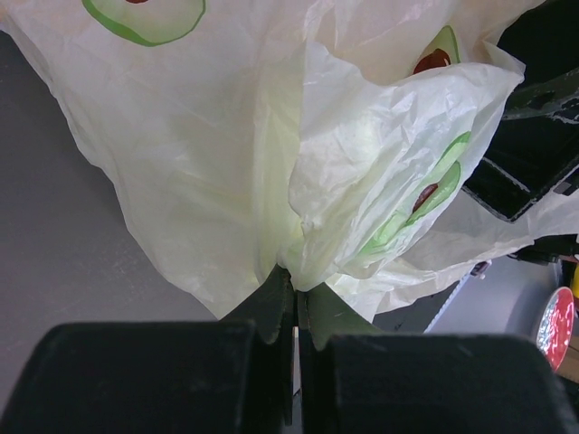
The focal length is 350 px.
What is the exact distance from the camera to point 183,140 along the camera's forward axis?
196mm

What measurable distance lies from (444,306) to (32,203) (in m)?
0.530

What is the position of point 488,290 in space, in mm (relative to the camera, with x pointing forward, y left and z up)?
(630, -349, -131)

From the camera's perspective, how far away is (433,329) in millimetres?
535

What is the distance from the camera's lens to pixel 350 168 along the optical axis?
11.0 centimetres

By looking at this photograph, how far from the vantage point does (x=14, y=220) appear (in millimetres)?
216

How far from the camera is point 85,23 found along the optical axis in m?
0.180

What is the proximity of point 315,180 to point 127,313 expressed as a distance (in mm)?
223

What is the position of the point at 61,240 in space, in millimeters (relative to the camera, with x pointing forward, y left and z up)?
(233, 155, -15)

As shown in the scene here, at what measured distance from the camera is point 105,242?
0.815ft

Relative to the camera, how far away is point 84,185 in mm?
236

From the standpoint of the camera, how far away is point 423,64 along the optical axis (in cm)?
22.1

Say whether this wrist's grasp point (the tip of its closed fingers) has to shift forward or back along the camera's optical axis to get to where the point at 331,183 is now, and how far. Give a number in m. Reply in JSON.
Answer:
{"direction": "back", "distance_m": 0.041}

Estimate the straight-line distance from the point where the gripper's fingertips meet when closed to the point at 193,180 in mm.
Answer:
83

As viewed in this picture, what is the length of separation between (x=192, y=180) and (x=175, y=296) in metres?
0.130

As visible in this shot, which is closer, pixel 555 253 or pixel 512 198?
pixel 512 198

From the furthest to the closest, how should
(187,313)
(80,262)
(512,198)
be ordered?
(187,313) → (80,262) → (512,198)

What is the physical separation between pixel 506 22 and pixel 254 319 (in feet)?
0.728

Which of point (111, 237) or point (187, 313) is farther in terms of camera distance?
point (187, 313)

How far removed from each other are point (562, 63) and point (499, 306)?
0.594 metres

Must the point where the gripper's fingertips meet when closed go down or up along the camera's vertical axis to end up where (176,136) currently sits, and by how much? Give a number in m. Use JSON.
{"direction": "up", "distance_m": 0.064}

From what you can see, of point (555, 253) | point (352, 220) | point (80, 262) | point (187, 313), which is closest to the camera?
point (352, 220)

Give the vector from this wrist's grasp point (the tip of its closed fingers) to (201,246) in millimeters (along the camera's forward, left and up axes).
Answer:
(58, 55, 2)

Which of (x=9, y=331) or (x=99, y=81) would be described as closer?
(x=99, y=81)

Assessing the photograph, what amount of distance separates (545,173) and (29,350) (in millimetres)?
317

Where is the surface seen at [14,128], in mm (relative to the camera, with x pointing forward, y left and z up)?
(210, 168, 53)

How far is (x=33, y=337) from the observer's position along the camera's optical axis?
0.760 ft
